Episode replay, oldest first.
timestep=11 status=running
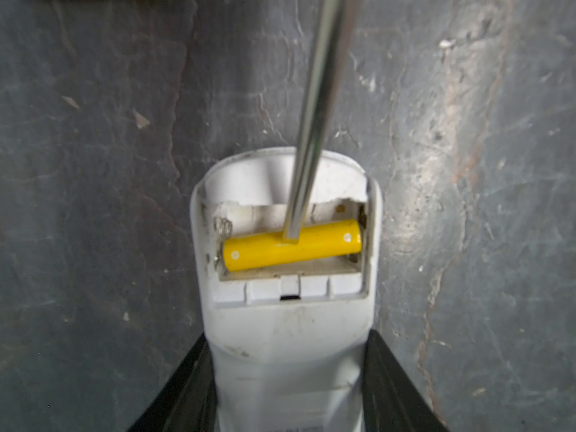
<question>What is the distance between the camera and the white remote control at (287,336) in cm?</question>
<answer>7.8 centimeters</answer>
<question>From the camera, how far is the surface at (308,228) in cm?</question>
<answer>7.9 centimeters</answer>
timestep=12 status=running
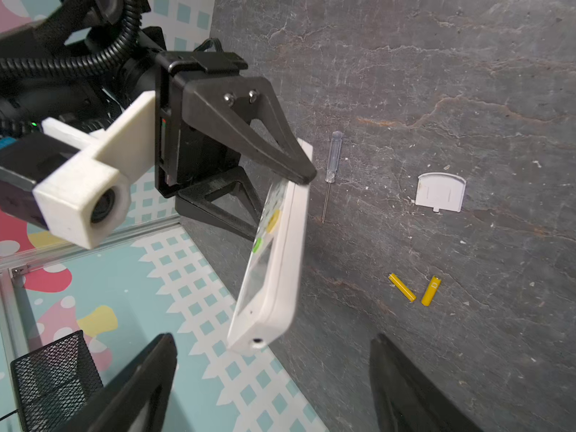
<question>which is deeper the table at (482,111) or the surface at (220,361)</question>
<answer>the surface at (220,361)</answer>
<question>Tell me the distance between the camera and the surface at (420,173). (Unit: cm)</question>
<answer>32.7 centimeters</answer>
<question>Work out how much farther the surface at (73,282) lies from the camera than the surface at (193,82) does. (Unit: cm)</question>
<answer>45.7 centimeters</answer>
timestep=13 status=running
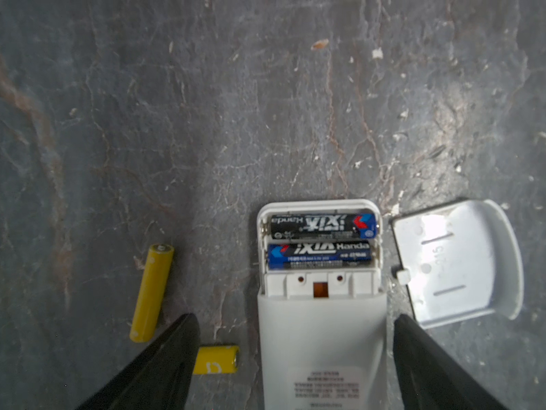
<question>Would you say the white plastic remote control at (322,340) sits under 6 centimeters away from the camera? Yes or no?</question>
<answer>no</answer>
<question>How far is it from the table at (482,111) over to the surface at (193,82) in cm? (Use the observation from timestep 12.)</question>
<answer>30.6 centimeters</answer>
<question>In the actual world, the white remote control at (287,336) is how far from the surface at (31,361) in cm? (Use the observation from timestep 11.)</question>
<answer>12.8 centimeters</answer>
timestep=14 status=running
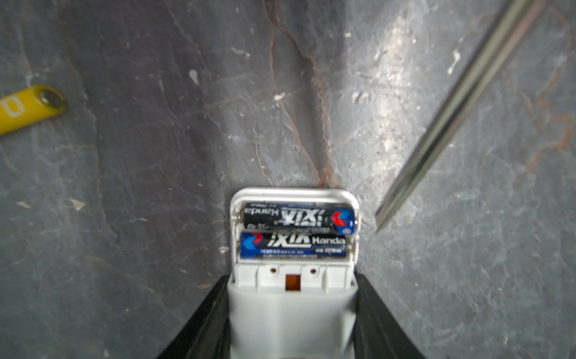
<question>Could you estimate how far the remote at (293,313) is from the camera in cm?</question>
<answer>7.8 centimeters</answer>
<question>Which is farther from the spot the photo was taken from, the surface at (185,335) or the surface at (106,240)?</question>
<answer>the surface at (106,240)</answer>
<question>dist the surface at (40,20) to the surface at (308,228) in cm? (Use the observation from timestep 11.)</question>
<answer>10.5 centimeters</answer>
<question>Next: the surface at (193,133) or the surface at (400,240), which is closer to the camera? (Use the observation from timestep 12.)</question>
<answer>the surface at (193,133)</answer>
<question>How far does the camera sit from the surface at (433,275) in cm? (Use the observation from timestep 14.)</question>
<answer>9.7 centimeters</answer>
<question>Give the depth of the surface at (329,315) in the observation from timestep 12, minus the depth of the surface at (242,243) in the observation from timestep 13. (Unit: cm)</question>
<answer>36.5 centimeters</answer>
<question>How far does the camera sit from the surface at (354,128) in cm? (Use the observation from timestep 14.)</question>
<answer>8.4 centimeters</answer>
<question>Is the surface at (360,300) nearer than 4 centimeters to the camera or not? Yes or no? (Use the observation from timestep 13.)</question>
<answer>no</answer>
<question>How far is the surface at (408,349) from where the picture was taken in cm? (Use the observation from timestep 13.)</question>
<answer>8.1 centimeters</answer>
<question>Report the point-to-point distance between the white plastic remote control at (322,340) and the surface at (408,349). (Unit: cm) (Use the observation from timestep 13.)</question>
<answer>3.2 centimeters</answer>
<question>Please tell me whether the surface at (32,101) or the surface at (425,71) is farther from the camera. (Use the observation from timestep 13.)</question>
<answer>the surface at (32,101)</answer>
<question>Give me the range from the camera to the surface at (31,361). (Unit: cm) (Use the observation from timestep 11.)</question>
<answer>11.5 centimeters</answer>
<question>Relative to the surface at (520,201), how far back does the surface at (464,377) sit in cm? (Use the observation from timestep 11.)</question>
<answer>2.1 centimeters</answer>
